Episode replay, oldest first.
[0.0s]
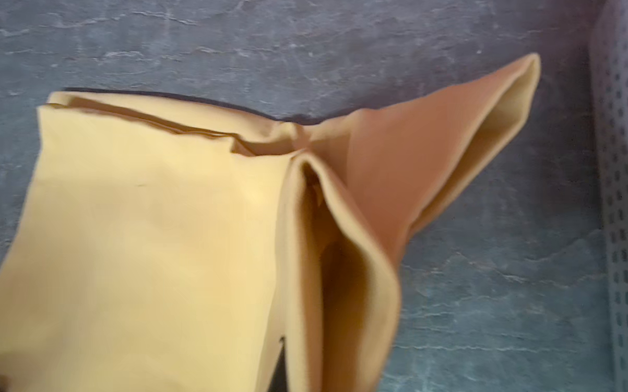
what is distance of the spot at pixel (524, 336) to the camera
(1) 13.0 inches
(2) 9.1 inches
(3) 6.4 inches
(2)
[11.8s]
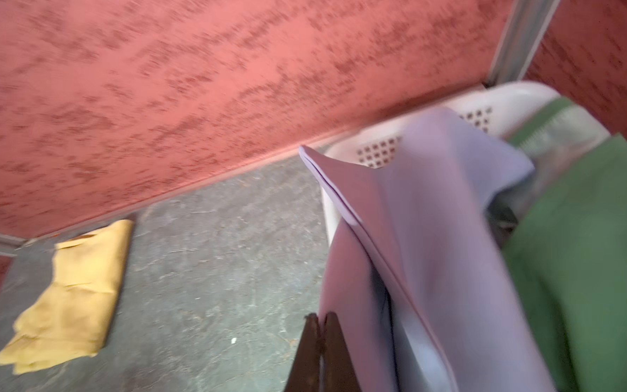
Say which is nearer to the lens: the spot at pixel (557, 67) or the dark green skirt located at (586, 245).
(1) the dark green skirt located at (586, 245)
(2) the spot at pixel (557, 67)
(1)
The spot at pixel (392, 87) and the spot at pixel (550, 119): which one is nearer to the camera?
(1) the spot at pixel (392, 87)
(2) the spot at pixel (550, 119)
(2)
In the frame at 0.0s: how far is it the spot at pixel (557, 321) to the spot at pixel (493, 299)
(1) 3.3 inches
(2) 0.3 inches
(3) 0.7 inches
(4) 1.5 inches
(4)
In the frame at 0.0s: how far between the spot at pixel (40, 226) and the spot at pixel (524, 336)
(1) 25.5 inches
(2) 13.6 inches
(2)
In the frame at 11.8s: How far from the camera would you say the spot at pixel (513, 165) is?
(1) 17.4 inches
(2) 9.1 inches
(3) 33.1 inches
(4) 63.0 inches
(2)
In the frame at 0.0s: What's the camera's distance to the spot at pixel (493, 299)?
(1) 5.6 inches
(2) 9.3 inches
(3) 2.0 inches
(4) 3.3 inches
(2)
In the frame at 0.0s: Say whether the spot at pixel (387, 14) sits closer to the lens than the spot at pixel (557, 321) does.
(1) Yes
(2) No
(2)
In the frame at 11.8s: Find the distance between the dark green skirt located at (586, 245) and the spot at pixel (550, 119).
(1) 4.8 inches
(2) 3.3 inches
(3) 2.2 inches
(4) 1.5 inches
(1)
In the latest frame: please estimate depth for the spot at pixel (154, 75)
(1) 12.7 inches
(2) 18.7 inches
(1)
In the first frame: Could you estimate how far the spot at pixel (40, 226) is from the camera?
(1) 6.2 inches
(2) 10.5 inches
(2)
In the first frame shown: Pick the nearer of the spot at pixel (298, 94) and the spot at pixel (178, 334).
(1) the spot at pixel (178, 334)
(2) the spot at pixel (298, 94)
(1)
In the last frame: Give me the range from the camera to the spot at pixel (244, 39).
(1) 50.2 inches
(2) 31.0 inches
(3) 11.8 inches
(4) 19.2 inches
(3)
